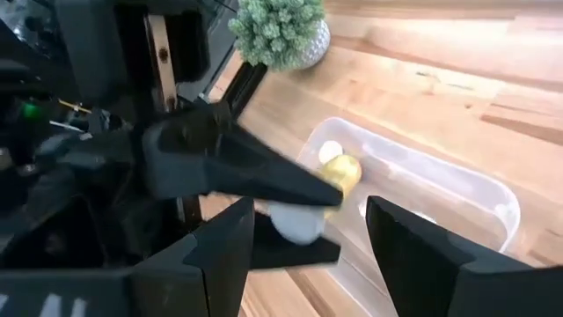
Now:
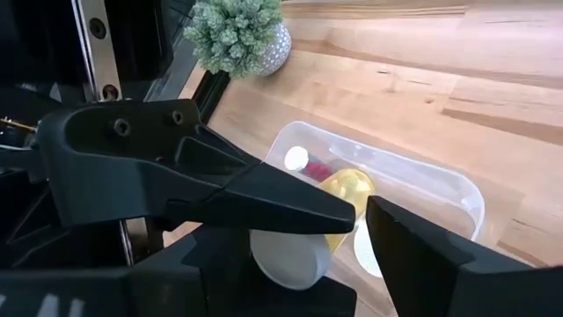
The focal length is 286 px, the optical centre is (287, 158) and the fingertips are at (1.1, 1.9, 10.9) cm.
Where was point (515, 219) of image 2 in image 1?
[550, 230]
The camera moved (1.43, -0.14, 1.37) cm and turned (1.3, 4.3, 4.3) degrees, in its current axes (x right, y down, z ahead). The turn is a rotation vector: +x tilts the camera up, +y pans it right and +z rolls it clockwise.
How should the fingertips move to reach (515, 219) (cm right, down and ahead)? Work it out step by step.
Match in image 1: (550, 230)
Lens distortion: small
With the camera's turn undone = (550, 230) rotated by (-1.3, -4.3, -4.3) degrees = (519, 214)
Shift in y = 214 - 219 = -5 px, too small to triangulate
Estimated depth ≈ 21.7 cm
Right of the camera ≈ 17.6 cm
Down from the camera ≈ 4.7 cm
From the fingertips = (right, down, depth) - fingertips = (17.6, 4.7, 21.7) - (1.1, 1.9, 10.9) = (16.5, 2.8, 10.8) cm
Between the fingers? no
